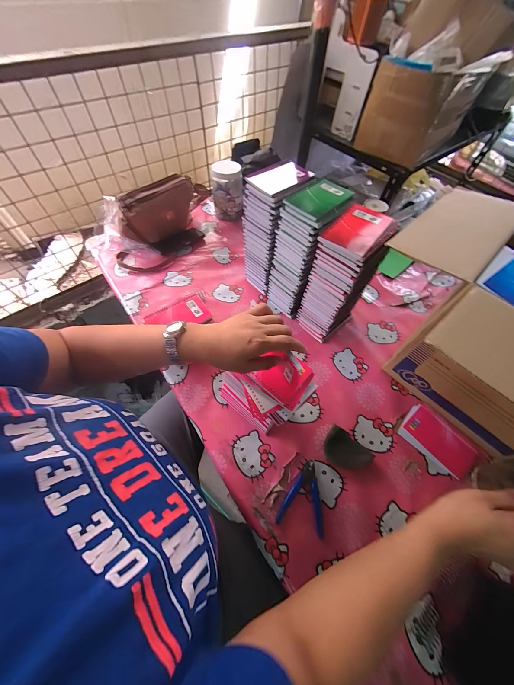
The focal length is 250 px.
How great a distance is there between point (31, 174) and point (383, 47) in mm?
1048

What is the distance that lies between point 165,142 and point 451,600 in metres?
1.25

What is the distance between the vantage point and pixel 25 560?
0.486ft

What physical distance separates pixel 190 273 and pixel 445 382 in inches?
27.30

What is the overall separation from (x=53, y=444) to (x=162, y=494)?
108 millimetres

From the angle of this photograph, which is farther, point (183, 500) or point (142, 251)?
point (142, 251)

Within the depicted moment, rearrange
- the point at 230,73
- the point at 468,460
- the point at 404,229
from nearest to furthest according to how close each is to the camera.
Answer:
1. the point at 404,229
2. the point at 468,460
3. the point at 230,73

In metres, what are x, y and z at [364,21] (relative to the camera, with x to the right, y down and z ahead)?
(0.320, -0.959, 0.742)

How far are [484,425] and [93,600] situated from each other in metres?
0.63

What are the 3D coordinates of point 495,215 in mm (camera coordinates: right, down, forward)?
(429, -229, 447)

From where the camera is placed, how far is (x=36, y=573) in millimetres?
147

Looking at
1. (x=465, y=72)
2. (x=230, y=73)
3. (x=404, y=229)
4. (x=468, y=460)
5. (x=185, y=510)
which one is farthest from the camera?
(x=230, y=73)

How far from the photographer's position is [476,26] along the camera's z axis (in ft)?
2.01

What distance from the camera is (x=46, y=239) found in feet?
2.49

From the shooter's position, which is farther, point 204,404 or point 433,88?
point 433,88

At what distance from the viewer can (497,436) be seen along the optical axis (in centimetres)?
46.9

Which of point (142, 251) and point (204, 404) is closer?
point (204, 404)

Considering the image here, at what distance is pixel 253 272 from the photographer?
28.23 inches

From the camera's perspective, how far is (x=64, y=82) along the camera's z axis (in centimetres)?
57.1

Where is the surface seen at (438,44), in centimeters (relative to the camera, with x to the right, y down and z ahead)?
(47.4, -77.8, 64.9)

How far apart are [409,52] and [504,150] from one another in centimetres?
108.3

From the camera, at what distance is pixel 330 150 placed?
1.21 m

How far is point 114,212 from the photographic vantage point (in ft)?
2.58
